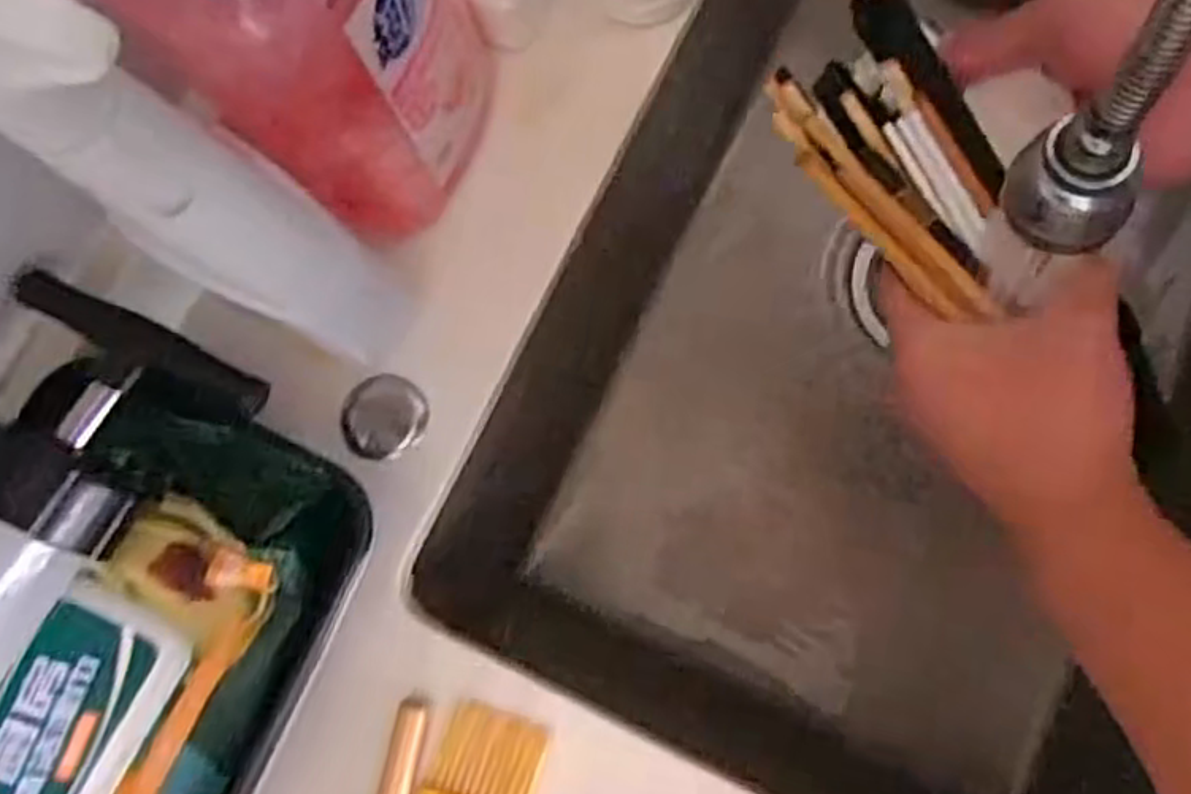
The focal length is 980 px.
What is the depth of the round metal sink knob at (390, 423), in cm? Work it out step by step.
Endpoints: (339, 418), (429, 418)
Actual size ≈ 3.9 cm
Size in pixels = 429 - 339 = 90 px
Distance from the camera = focal length * actual size / size in pixels = 980 * 3.9 / 90 = 42.5 cm
